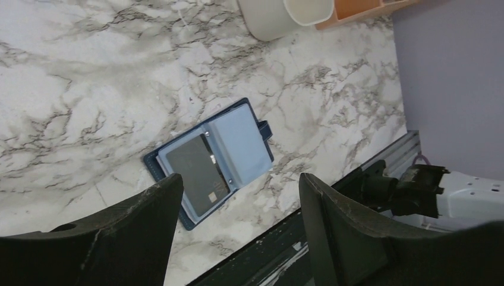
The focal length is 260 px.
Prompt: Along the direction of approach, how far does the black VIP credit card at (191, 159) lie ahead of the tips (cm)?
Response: Still 9.8 cm.

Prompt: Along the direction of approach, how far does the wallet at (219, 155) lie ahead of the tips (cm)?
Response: Still 11.7 cm.

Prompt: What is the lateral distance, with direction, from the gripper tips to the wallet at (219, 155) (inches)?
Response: My estimate is 1.4 in left.

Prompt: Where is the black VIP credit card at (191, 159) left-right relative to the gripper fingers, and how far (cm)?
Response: 6.4 cm left or so.

